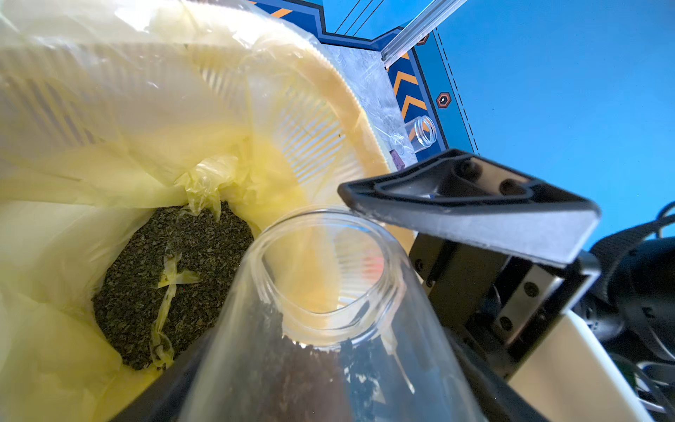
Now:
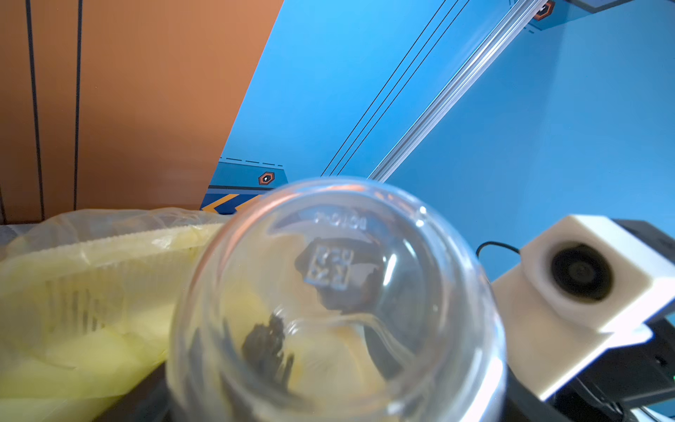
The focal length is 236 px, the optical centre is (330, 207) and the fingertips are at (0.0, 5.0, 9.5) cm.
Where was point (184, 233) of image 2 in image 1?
[168, 11]
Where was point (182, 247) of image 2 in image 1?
[173, 39]
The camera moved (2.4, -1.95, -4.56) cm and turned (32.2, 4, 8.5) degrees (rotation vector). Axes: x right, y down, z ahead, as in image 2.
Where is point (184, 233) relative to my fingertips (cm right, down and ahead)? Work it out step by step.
Match in image 1: (168, 11)
Lens distortion: small, but non-square pixels can throw off triangulation
Depth by eye ≈ 18.0 cm
Right of the camera = (x - centre x) × depth / focal length = (184 - 330) × 18.0 / 236 = -11.1 cm
Down from the camera = (y - centre y) × depth / focal length = (233 - 207) × 18.0 / 236 = 2.0 cm
Offset = (right, down, depth) - fingertips = (-11.1, 2.0, 18.0) - (0.0, 5.0, 9.5) = (-11.1, -3.0, 8.5) cm
Would the fingertips close on that exact spot? no
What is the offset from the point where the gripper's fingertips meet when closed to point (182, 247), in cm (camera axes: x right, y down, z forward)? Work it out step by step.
Match in image 1: (173, 39)
Lens distortion: small, but non-square pixels can throw off triangulation
Depth by eye ≈ 18.3 cm
Right of the camera ≈ -11.4 cm
Down from the camera ≈ 2.9 cm
Offset = (right, down, depth) - fingertips = (-11.4, 2.9, 18.3) - (0.0, 5.0, 9.5) = (-11.4, -2.1, 8.8) cm
Would the fingertips close on that exact spot? no
